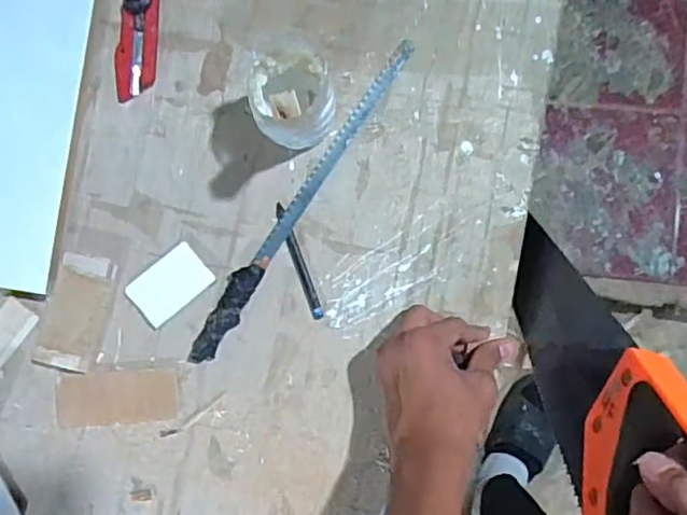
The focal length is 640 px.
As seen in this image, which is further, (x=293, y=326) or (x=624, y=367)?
(x=293, y=326)

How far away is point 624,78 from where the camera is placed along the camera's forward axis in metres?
1.12

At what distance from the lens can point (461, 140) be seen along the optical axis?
1.795ft

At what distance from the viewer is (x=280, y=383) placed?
0.54 meters

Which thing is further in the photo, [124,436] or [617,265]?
[617,265]

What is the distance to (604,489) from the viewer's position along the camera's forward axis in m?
0.38

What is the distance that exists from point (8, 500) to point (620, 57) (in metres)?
1.11

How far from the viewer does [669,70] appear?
3.639ft

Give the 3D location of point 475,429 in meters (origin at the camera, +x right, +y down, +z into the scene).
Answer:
(0.090, 0.117, 0.439)

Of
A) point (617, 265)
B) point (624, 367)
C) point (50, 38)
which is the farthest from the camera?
point (617, 265)

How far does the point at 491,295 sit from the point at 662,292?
2.359ft

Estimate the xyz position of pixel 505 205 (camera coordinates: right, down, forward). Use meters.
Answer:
(0.137, -0.044, 0.544)

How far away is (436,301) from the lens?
541mm

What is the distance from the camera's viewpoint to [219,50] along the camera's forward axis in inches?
21.41

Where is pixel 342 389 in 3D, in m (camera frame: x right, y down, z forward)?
(0.000, 0.110, 0.538)

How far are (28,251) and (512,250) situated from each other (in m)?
0.40

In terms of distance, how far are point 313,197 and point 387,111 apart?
9.6 centimetres

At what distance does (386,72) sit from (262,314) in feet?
0.75

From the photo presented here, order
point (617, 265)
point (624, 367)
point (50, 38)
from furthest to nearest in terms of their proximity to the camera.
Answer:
1. point (617, 265)
2. point (50, 38)
3. point (624, 367)

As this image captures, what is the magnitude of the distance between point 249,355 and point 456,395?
181 millimetres

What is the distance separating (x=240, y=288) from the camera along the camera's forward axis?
0.52 metres

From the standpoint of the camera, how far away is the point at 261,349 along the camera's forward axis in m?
0.54

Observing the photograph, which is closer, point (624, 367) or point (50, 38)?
point (624, 367)
